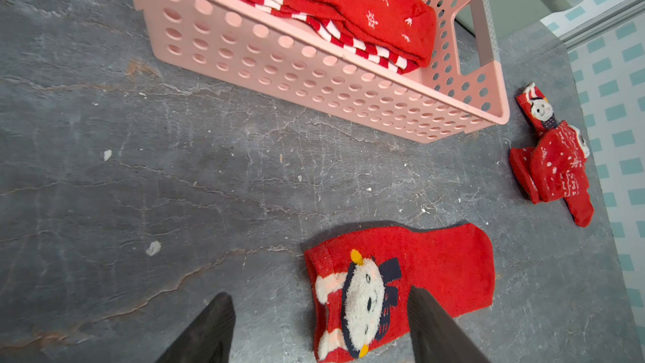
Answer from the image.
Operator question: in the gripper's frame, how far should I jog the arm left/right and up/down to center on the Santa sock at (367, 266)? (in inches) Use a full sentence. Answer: To center the Santa sock at (367, 266) on the tool axis, the gripper moves 1.5 inches right and 2.6 inches down.
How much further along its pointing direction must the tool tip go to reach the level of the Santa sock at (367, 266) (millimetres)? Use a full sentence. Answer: In the pointing direction, the distance still to close between the jaws and the Santa sock at (367, 266) is 79 millimetres.
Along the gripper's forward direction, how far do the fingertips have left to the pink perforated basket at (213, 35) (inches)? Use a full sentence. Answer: The forward offset of the pink perforated basket at (213, 35) from the gripper's fingertips along the approach axis is 4.0 inches.
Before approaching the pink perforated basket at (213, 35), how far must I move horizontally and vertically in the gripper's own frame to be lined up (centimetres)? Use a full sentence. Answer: In gripper coordinates, pointing the fingers straight at the pink perforated basket at (213, 35) calls for a shift of 6.2 centimetres left and 8.4 centimetres up.
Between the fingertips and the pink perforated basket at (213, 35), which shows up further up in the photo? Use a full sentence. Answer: The pink perforated basket at (213, 35) is further up in the photo.
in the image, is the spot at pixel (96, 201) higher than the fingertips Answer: Yes.
